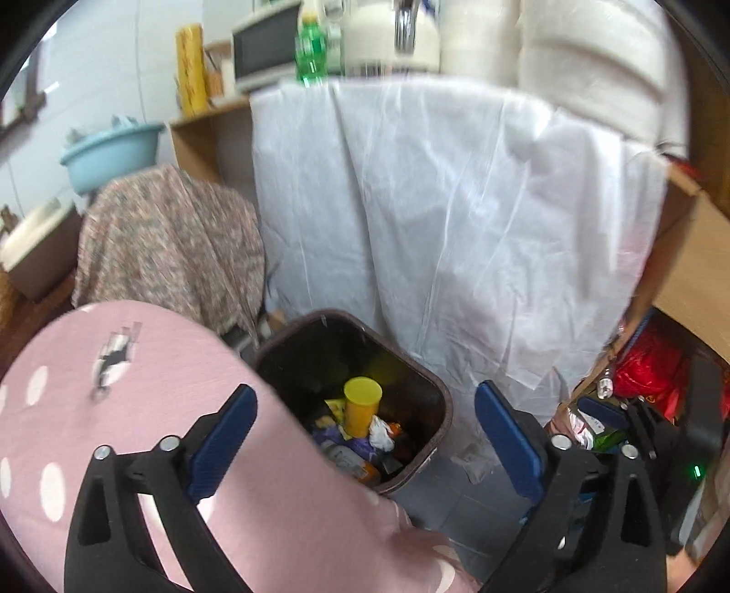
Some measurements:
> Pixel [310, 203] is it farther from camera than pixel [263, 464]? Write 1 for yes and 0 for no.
1
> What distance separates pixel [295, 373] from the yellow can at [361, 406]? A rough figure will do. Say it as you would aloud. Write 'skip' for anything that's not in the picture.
Five inches.
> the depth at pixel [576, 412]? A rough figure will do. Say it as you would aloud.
Nineteen inches.
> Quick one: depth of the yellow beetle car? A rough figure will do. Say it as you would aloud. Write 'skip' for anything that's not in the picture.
skip
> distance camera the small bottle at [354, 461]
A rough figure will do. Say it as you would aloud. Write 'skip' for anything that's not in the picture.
Eighteen inches.
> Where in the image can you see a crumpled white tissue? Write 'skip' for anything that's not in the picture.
[380, 434]
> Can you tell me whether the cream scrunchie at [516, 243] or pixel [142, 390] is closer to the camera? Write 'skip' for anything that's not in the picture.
skip
